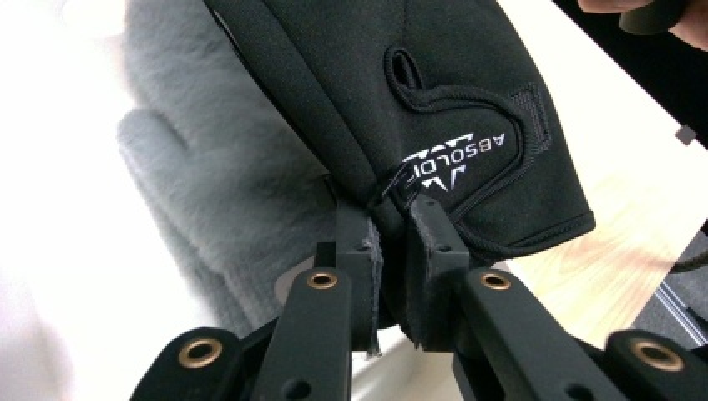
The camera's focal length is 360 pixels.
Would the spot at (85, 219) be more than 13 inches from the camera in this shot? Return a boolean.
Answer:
false
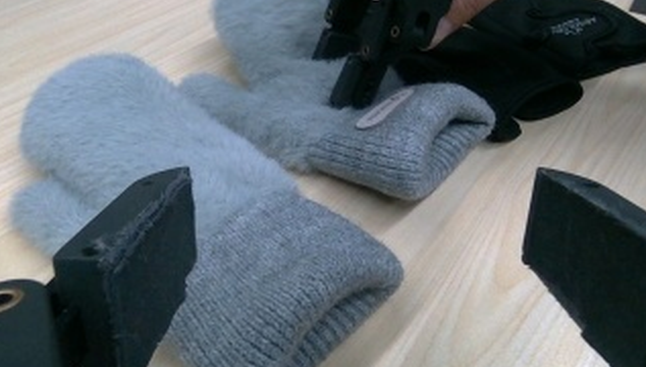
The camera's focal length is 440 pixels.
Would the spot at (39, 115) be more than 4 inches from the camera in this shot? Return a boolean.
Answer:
true
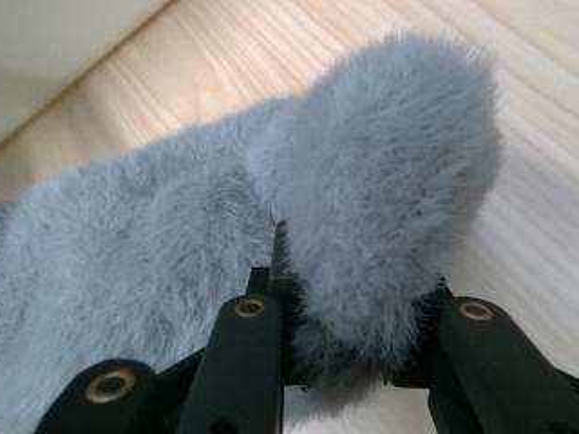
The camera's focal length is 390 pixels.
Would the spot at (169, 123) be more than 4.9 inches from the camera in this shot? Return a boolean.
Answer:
true
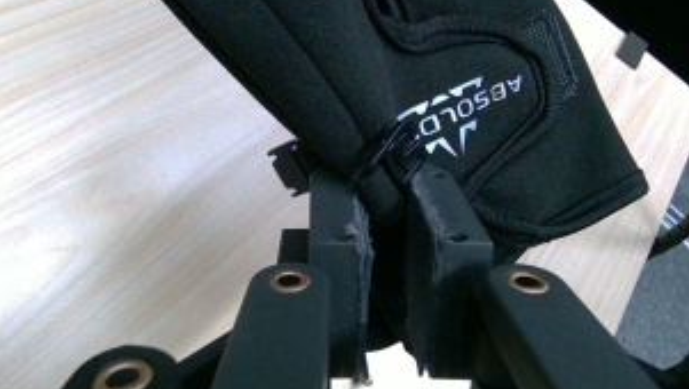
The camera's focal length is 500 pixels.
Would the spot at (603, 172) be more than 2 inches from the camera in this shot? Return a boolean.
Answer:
true
